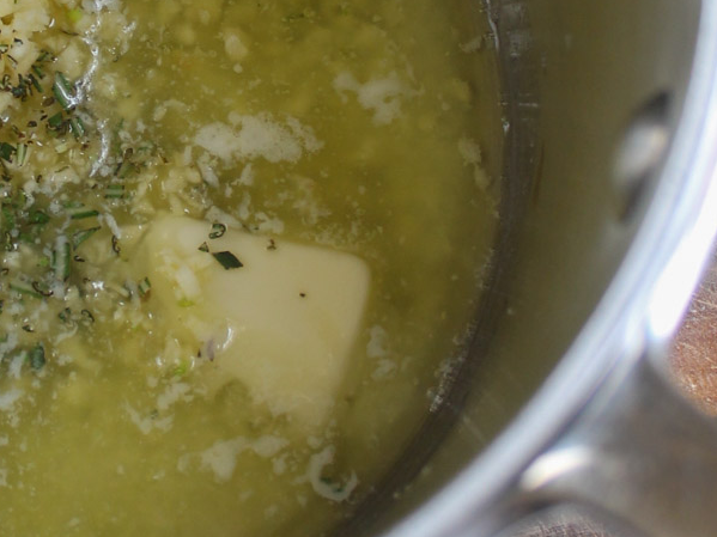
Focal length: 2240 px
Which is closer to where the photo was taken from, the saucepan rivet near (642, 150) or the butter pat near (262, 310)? The saucepan rivet.
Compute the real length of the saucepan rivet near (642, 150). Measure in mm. 15 mm.
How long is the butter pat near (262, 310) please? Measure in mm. 34 mm.
